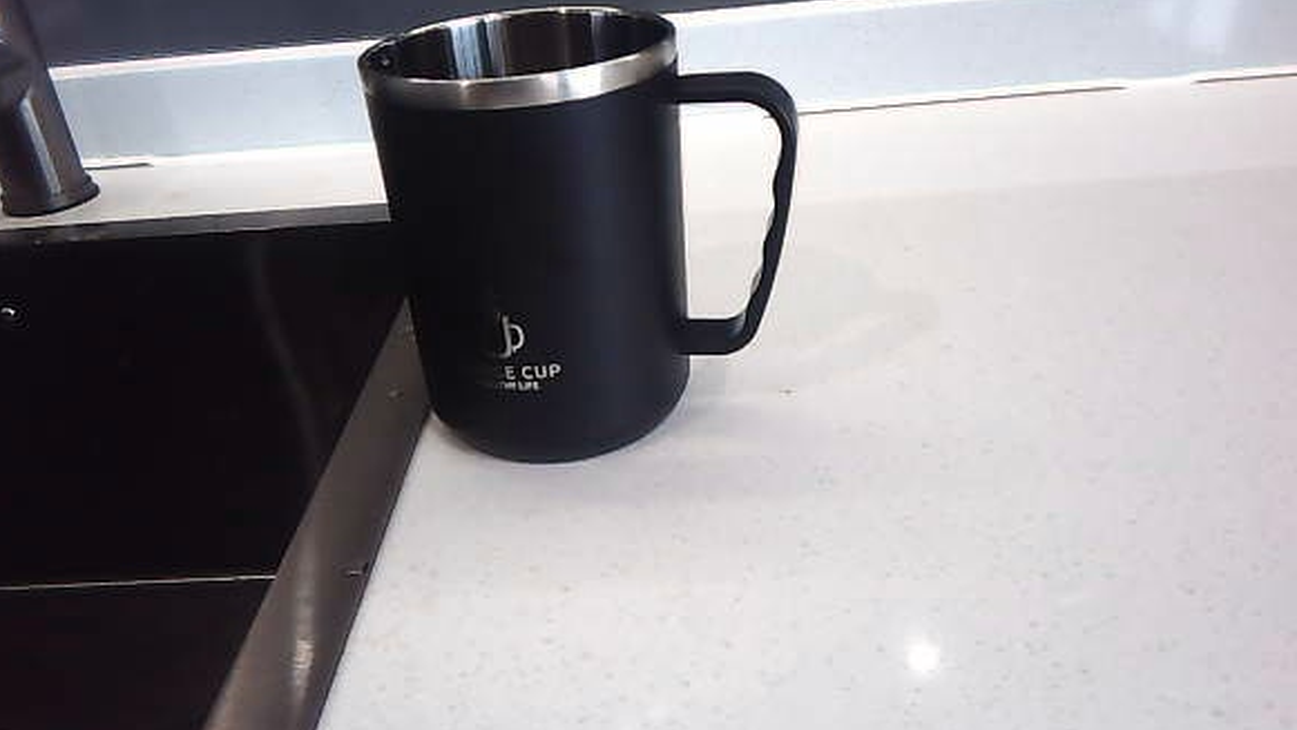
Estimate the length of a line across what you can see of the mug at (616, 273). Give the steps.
Physical span ≈ 12.9 cm
Edges: (559, 6), (650, 430)
Span in the image = sqrt((650 - 559)^2 + (430 - 6)^2) = 434 px
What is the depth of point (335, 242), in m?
0.468
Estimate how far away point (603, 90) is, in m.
0.243
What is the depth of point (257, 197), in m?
0.524
